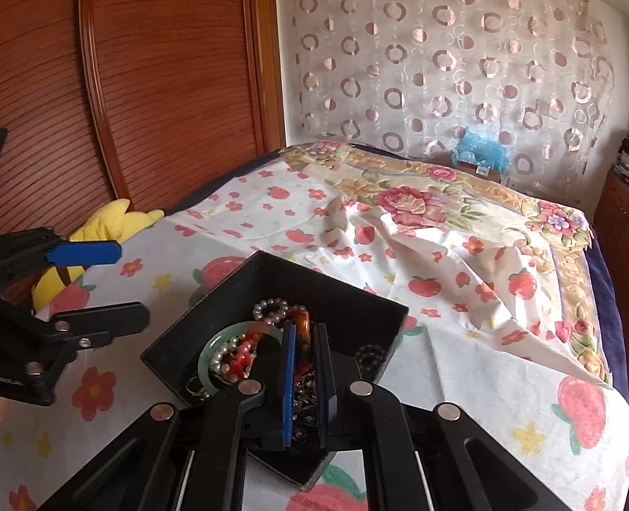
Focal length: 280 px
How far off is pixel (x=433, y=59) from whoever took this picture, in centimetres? 133.3 cm
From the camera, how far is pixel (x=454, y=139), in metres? 1.600 m
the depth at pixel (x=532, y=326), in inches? 17.2 in
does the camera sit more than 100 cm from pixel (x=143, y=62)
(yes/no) No
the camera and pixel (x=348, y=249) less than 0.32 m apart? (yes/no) No
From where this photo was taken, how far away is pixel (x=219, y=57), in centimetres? 84.5 cm
